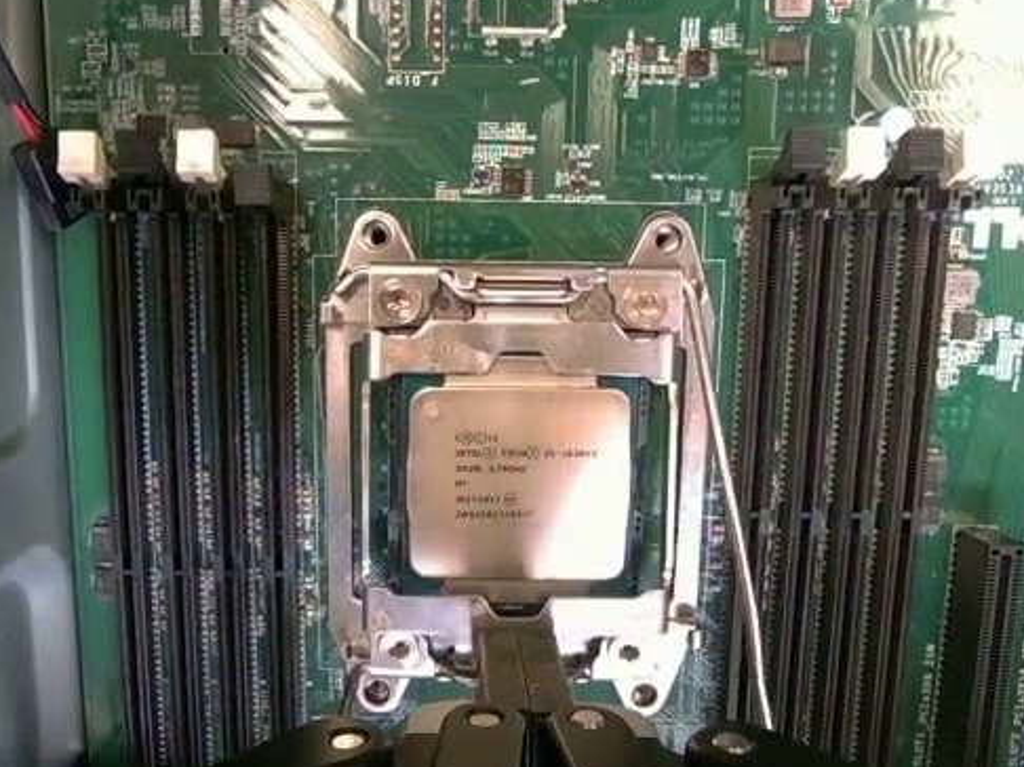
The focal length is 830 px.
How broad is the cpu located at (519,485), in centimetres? 4.3 centimetres.
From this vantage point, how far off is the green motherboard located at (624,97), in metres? 0.156 metres.
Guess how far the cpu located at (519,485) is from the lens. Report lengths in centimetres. 15.8 centimetres.
